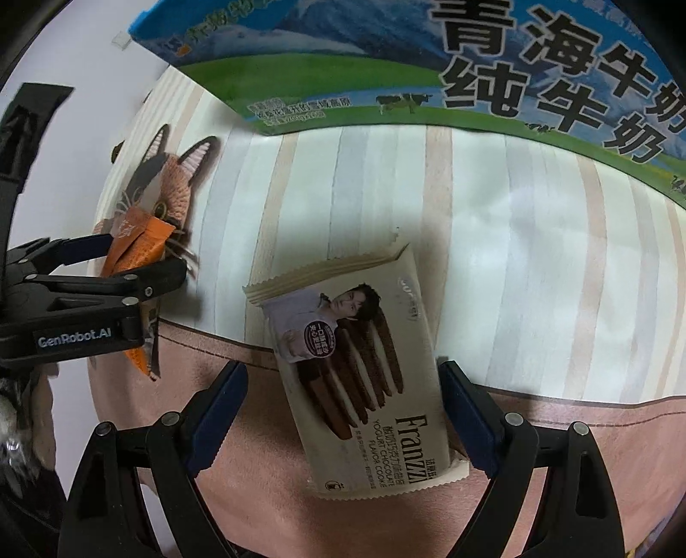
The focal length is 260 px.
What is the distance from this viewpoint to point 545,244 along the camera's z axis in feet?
0.278

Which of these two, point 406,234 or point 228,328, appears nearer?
point 406,234

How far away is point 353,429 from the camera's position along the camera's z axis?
0.090 metres

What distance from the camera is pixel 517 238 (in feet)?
0.292

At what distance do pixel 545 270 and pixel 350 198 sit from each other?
89mm

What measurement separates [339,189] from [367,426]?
0.098 meters

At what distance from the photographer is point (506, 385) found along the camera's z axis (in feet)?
0.299

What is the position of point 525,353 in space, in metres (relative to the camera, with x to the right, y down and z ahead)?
(0.074, 0.026, 0.088)

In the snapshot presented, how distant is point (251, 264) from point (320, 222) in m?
0.040

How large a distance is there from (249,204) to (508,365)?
142 millimetres

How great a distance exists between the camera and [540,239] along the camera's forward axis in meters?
0.085

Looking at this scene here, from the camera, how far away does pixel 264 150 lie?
12.5 centimetres

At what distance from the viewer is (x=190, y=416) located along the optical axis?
65mm

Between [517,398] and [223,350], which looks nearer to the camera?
[517,398]

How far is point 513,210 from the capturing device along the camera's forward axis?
0.292 feet

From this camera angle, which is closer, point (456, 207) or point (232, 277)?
point (456, 207)

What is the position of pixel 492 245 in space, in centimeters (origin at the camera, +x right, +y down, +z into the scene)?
(5.9, -1.8, 9.2)

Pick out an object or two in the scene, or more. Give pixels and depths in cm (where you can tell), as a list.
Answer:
- striped cover (515, 256): 8.9 cm
- blue milk carton box (472, 60)
- Franzzi cookie pack (359, 378): 8.9 cm
